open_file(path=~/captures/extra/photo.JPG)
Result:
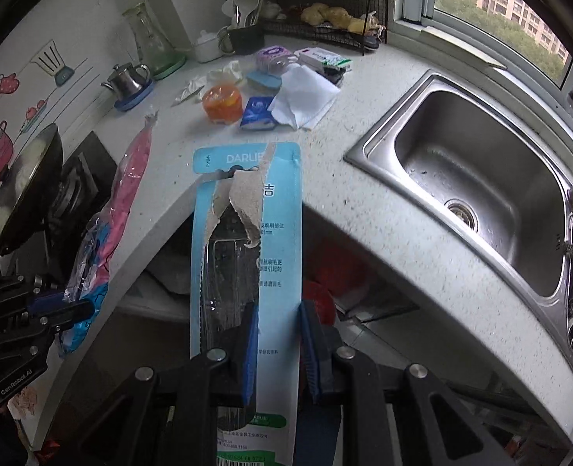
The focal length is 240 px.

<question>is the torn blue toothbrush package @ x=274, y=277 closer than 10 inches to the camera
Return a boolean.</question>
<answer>true</answer>
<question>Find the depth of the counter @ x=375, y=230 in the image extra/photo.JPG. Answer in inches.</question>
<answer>about 9.7 inches</answer>
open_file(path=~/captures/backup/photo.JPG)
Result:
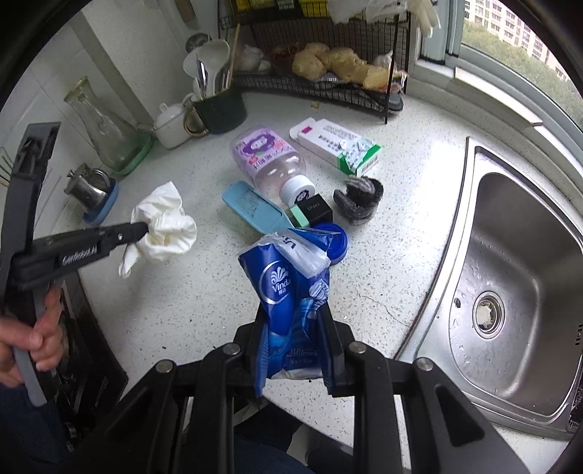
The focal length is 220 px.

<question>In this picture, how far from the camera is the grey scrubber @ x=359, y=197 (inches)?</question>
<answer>about 8.5 inches</answer>
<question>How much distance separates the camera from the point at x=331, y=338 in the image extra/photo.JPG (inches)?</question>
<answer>about 3.2 inches</answer>
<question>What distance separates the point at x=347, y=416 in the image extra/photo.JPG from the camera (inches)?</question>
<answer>about 1.9 inches</answer>
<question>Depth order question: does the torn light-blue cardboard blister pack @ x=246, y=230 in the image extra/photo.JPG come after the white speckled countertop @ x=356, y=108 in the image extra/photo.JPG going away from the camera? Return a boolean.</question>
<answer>false</answer>
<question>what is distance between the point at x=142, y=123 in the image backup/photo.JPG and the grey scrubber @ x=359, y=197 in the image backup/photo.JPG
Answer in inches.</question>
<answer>about 21.2 inches</answer>
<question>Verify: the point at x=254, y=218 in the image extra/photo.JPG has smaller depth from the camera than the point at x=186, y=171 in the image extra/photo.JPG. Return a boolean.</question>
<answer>true</answer>
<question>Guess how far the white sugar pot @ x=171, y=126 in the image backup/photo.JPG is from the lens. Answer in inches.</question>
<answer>about 13.1 inches</answer>
